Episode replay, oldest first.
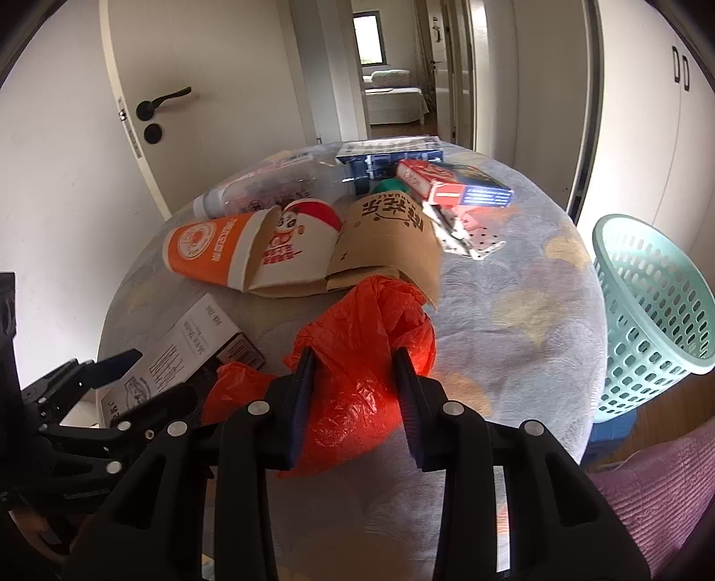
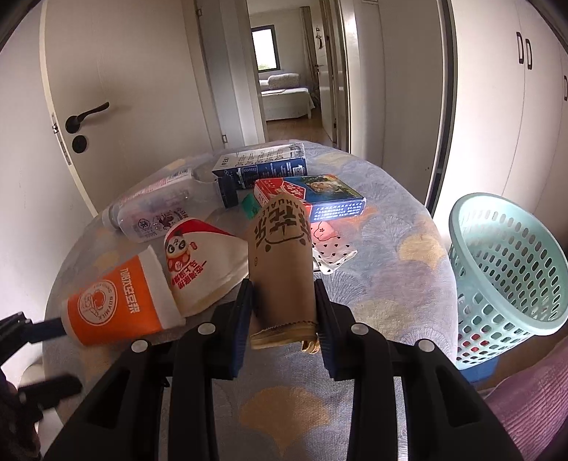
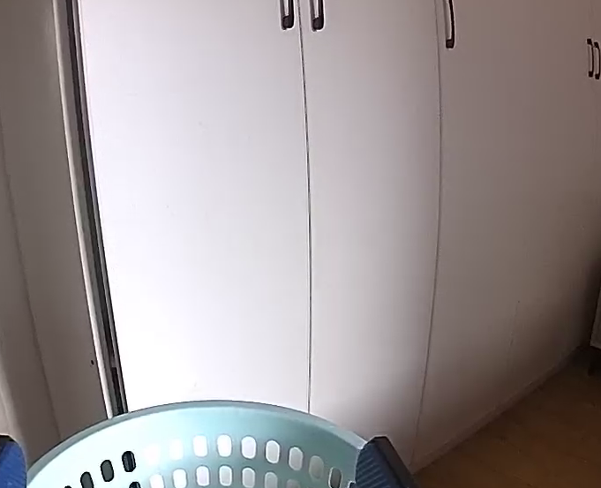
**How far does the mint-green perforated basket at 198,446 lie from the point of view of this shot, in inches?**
16.5 inches

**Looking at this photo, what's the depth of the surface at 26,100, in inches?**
32.6 inches

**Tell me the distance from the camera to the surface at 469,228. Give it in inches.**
47.3 inches

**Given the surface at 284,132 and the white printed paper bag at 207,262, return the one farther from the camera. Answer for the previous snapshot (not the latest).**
the surface at 284,132

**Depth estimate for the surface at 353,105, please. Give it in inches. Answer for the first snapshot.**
77.8 inches

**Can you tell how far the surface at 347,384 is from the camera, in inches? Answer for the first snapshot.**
4.1 inches

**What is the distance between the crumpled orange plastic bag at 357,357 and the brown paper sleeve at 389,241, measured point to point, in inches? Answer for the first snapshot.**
3.3 inches

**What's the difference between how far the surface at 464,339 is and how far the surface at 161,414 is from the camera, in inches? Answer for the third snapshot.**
35.2 inches

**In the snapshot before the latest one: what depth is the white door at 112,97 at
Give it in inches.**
18.2 inches

